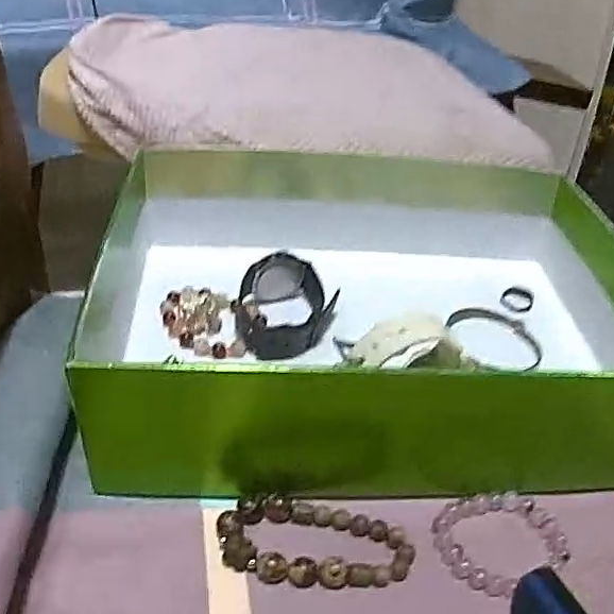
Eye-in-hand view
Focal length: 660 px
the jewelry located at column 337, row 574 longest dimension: 3.0 in.
